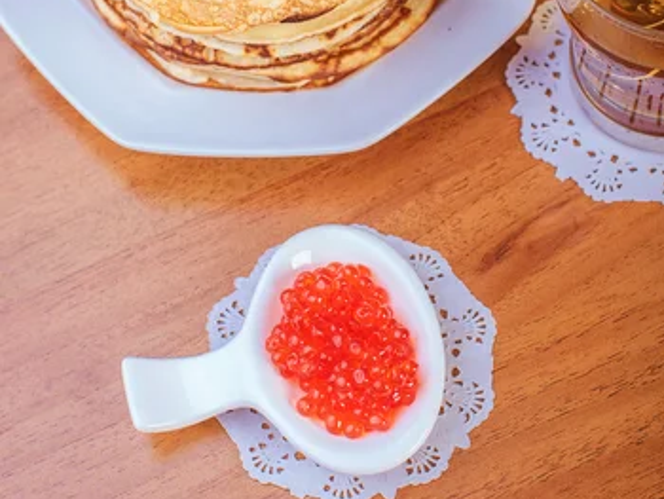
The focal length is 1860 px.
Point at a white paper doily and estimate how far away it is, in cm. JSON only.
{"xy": [454, 408], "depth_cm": 70.3}
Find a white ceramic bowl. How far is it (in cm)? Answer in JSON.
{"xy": [277, 395], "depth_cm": 69.0}
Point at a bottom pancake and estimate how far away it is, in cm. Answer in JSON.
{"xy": [266, 59], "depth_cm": 74.7}
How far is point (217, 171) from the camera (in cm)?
76.3
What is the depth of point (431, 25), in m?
0.771
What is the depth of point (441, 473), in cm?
69.0
